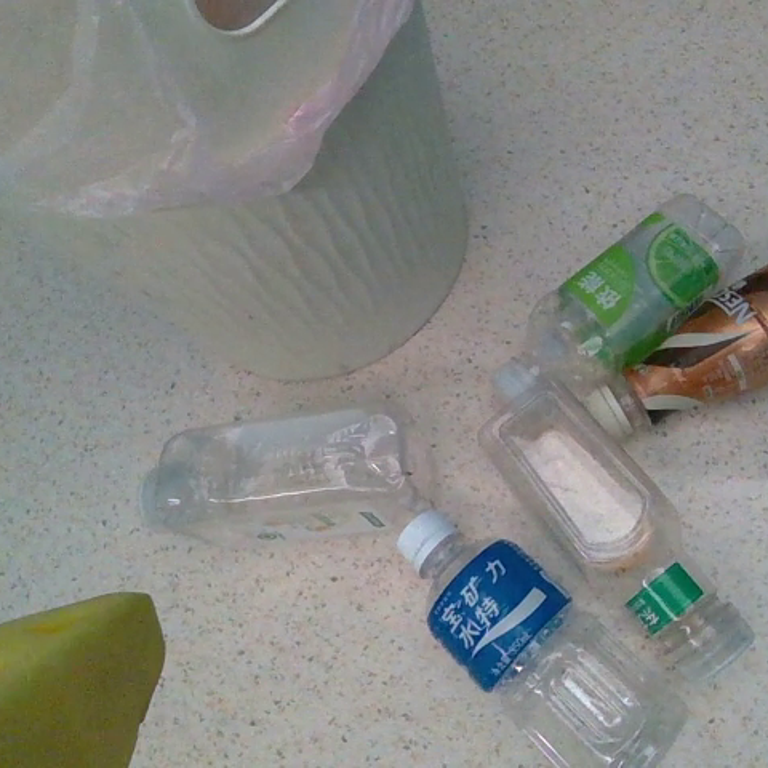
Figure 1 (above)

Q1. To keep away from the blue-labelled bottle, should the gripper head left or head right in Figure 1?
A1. left

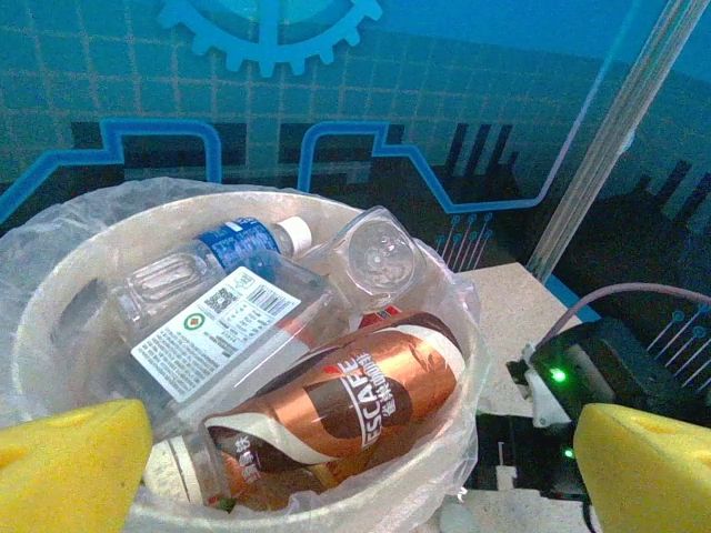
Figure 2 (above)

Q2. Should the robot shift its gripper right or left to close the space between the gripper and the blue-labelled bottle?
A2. left

